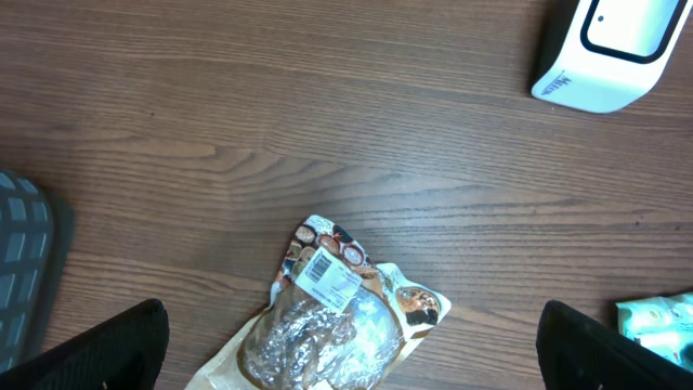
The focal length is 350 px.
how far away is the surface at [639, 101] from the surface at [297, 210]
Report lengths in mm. 371 millimeters
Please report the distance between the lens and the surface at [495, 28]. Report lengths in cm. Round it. 37 centimeters
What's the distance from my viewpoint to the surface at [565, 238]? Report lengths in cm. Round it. 35 centimeters
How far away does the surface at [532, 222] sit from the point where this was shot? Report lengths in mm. 350 millimeters
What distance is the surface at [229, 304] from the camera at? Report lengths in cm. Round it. 34 centimeters
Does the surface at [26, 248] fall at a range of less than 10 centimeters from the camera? nope
